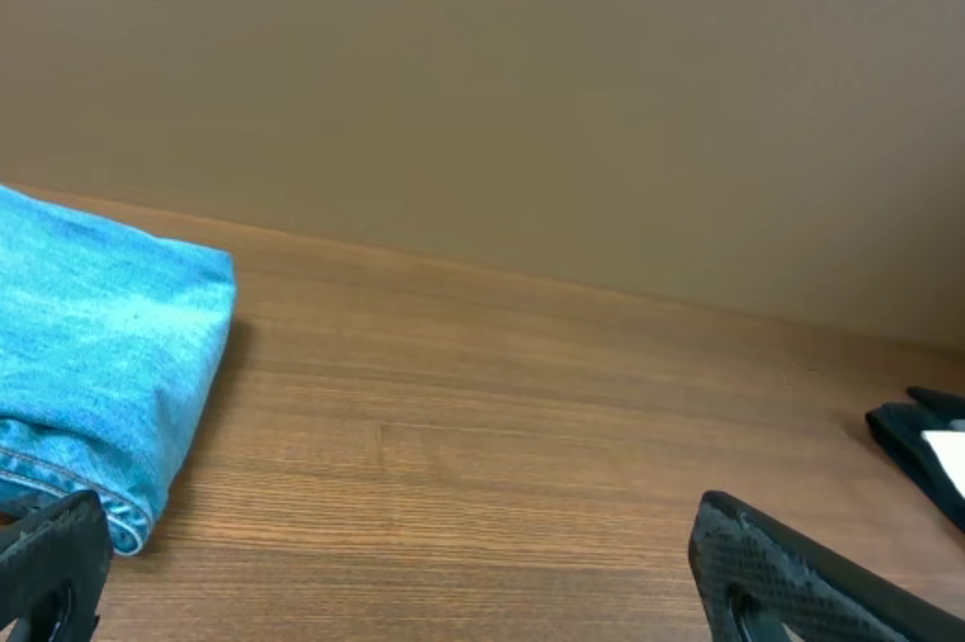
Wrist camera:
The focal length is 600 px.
I'm aiming for the denim at (19,323): left or right from here? Answer: left
Ignoring left-right and up-down, how far ahead of the fingers along the approach axis is the denim at (19,323)? Answer: 0.204 m
